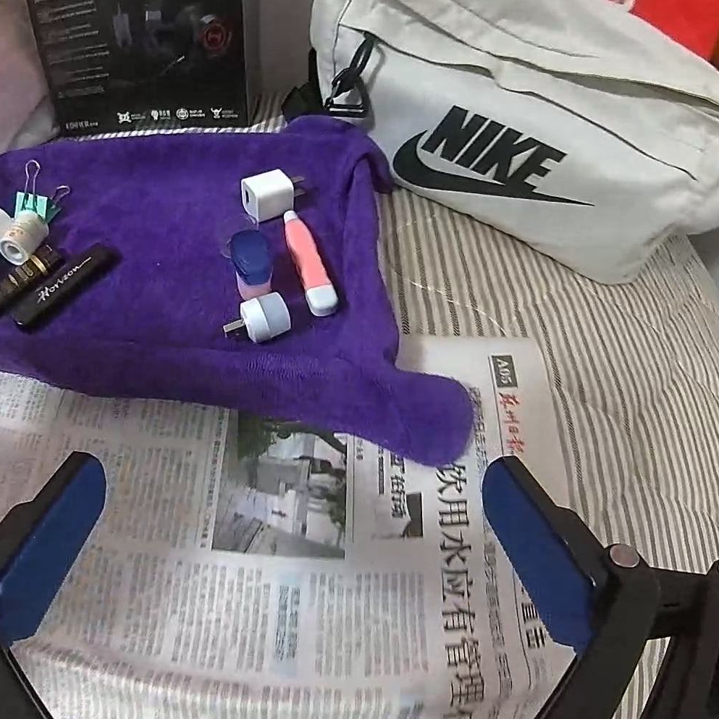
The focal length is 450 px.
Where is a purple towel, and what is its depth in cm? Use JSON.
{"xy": [158, 198], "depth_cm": 32.7}
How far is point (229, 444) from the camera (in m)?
0.215
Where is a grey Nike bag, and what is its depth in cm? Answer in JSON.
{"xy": [512, 96], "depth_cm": 23.7}
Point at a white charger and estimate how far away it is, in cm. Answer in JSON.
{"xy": [267, 195], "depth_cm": 28.9}
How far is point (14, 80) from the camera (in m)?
0.326
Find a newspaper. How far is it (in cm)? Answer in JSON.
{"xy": [275, 596], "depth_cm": 16.9}
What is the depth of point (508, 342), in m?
0.240
